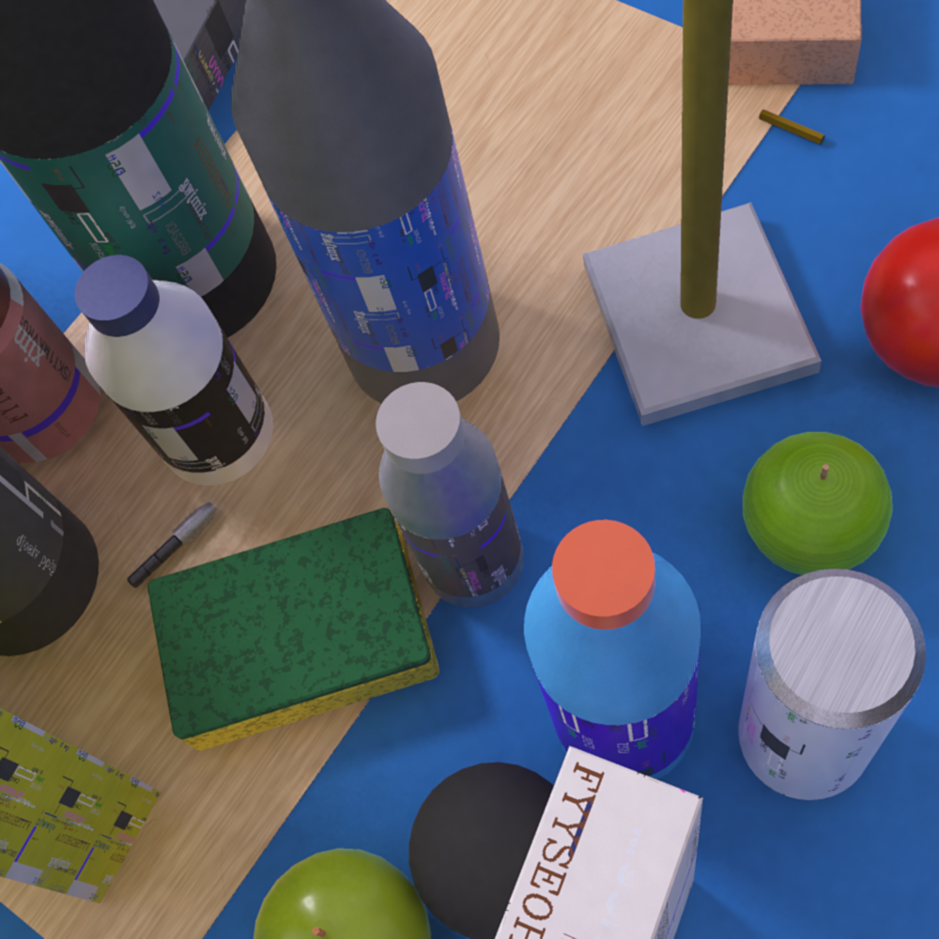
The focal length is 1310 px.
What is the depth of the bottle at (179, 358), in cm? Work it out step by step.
Actual span ≈ 5.4 cm
Edges: (120, 409), (219, 326)
Span in the image = sqrt((219 - 120)^2 + (409 - 326)^2) = 129 px
Distance from the camera = focal length * actual span / span in the image = 1310 * 5.4 / 129 = 54.8 cm
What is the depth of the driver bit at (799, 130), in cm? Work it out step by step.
Actual span ≈ 3.5 cm
Edges: (759, 113), (823, 140)
Span in the image = sqrt((823 - 759)^2 + (140 - 113)^2) = 69 px
Distance from the camera = focal length * actual span / span in the image = 1310 * 3.5 / 69 = 66.4 cm
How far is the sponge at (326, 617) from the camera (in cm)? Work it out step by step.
Actual span ≈ 11.4 cm
Edges: (162, 669), (417, 590)
Span in the image = sqrt((417 - 162)^2 + (669 - 590)^2) = 267 px
Distance from the camera = focal length * actual span / span in the image = 1310 * 11.4 / 267 = 55.9 cm
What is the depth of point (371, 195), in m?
0.47
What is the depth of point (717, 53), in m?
0.45
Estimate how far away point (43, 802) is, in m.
0.48
